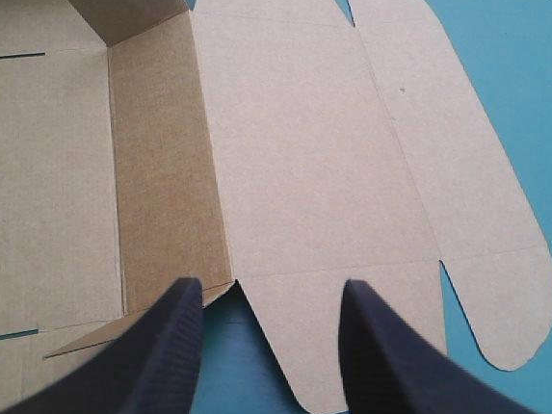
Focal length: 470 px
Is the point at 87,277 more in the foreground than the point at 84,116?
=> yes
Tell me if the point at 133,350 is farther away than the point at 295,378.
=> no
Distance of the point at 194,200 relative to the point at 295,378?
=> about 15.6 cm
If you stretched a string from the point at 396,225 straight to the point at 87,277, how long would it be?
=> about 26.2 cm
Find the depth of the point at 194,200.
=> about 38.6 cm
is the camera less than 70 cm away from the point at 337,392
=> yes
